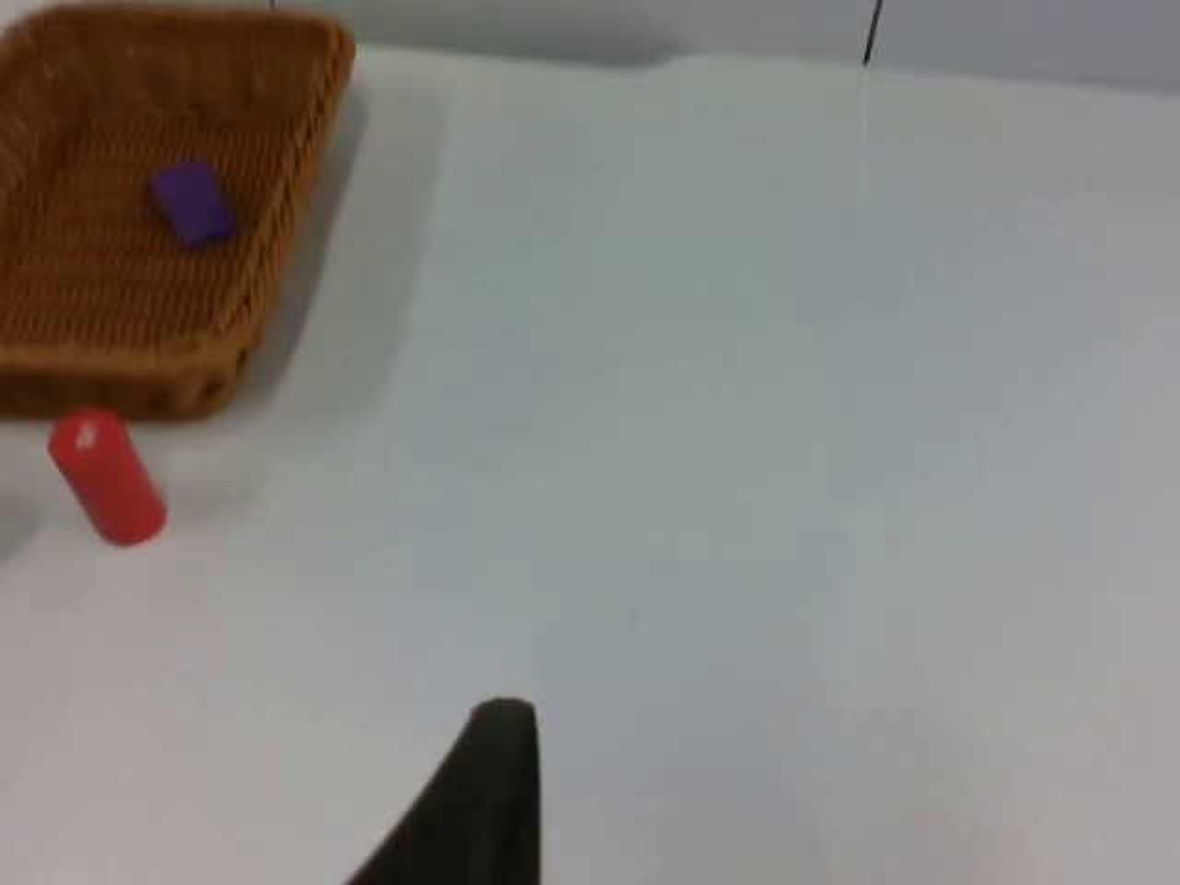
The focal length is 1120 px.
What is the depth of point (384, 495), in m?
0.499
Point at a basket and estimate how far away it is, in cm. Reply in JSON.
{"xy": [133, 323], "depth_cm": 56.0}
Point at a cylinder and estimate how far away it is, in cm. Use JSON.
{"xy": [93, 450], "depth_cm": 42.7}
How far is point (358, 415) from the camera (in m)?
0.529
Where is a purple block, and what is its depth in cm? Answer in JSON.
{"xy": [187, 192], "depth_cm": 58.9}
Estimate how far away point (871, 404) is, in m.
0.540
